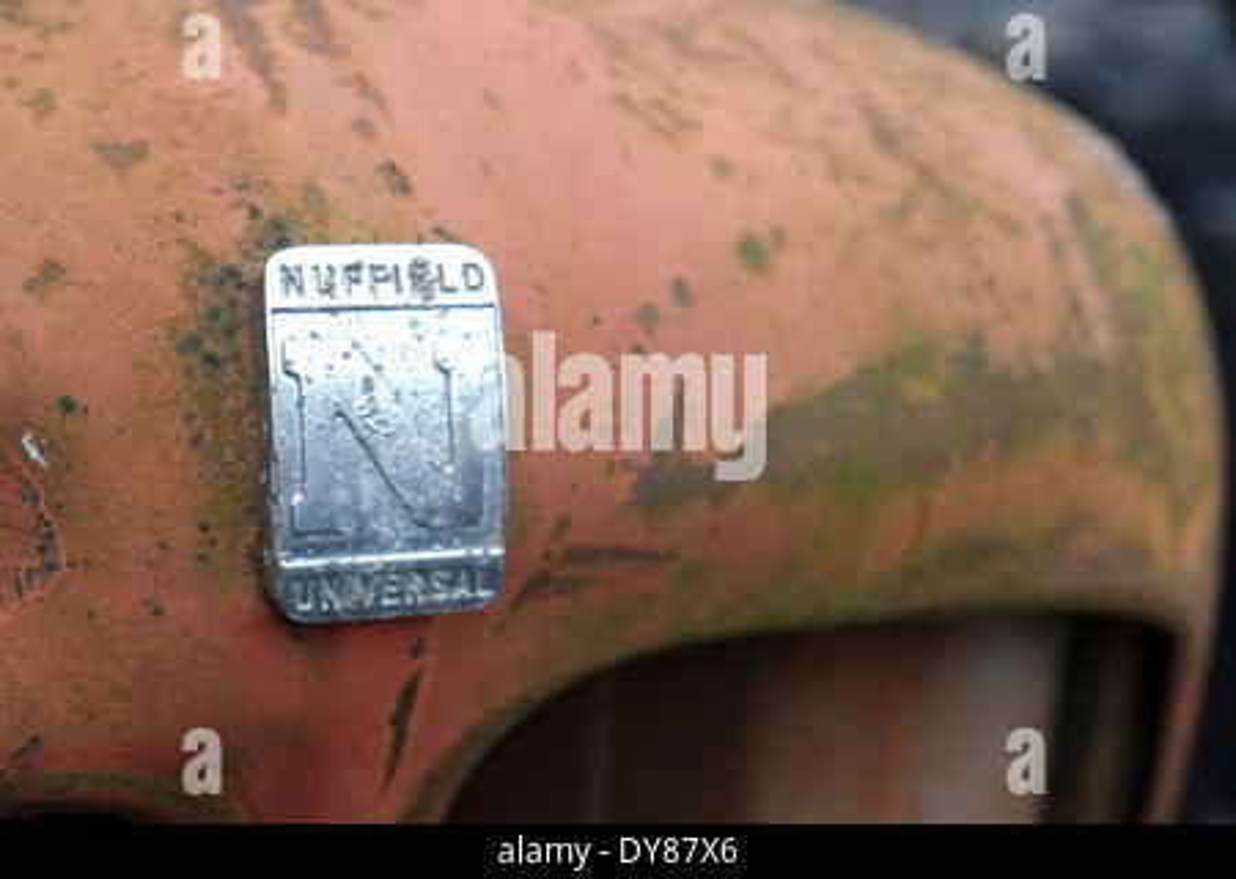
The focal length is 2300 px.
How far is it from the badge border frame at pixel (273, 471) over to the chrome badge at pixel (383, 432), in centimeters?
approx 2.6 centimeters
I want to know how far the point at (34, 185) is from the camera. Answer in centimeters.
It's 49.9 centimeters away.
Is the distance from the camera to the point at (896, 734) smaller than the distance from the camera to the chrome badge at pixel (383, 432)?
no
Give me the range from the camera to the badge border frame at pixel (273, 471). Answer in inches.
19.6 inches from the camera.
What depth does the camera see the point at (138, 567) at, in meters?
0.499 meters or so.
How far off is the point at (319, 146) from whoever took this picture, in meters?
0.521 meters from the camera.
